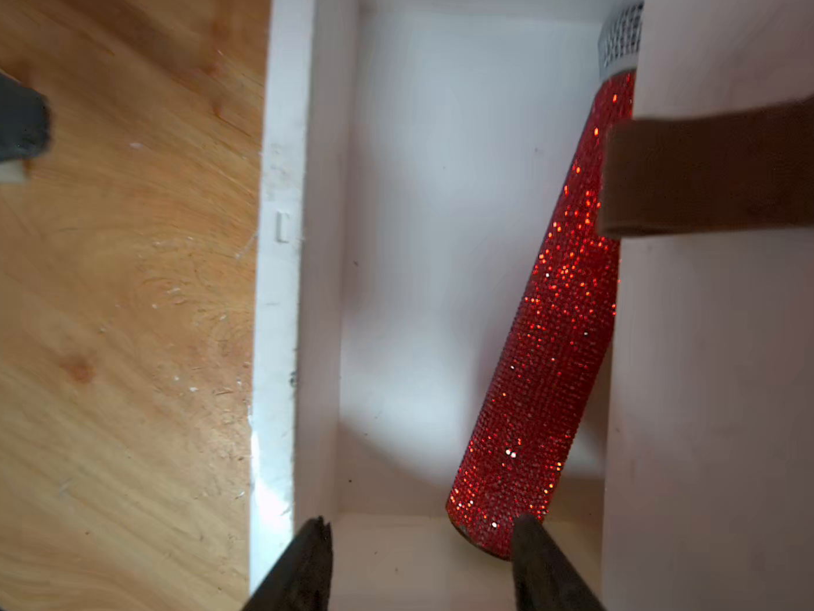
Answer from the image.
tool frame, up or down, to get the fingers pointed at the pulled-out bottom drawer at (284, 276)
Up
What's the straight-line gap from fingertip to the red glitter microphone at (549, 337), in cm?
About 9 cm
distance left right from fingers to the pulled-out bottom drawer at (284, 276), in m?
0.04 m to the left
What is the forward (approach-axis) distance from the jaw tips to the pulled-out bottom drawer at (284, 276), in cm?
About 5 cm
